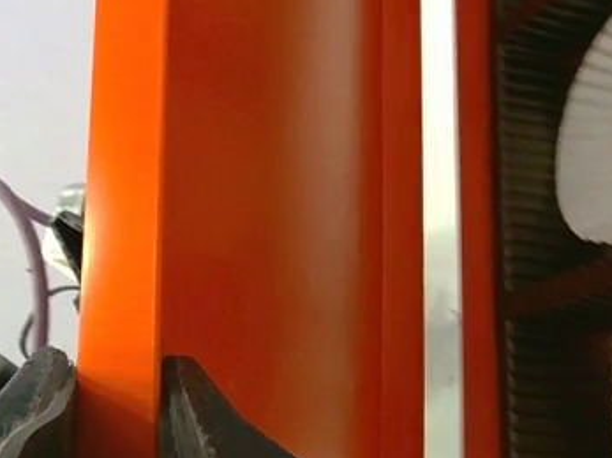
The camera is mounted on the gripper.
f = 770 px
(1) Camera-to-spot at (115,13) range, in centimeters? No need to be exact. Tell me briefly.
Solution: 14cm, roughly.
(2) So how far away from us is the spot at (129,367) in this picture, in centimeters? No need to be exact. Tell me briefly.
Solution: Its depth is about 12cm.
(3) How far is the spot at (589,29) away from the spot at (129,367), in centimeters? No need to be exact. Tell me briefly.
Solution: Just about 26cm.
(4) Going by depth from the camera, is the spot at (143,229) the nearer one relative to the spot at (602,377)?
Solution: yep
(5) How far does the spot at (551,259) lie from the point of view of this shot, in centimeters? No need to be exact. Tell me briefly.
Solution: Depth: 30cm.
